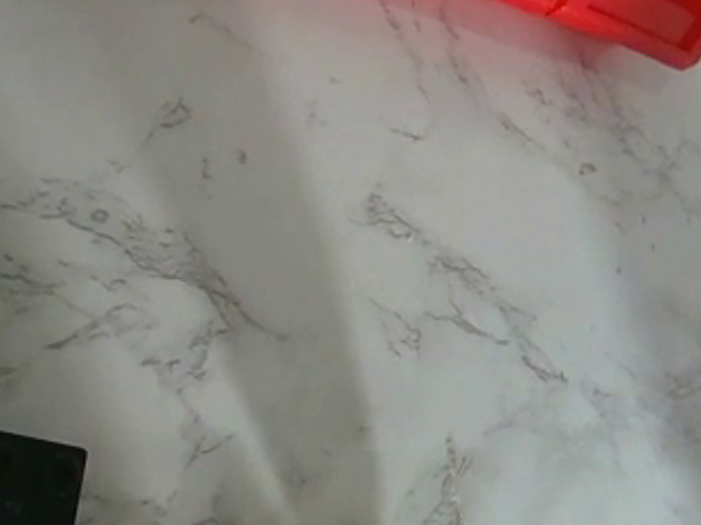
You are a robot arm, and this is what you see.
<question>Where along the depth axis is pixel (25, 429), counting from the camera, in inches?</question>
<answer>~8.7 inches</answer>
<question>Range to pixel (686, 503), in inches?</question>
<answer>~16.6 inches</answer>
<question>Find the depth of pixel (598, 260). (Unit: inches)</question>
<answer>~16.3 inches</answer>
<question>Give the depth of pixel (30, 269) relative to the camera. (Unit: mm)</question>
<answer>~230 millimetres</answer>
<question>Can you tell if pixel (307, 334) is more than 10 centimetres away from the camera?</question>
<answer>yes</answer>
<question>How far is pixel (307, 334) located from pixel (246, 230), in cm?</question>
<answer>~4.0 centimetres</answer>
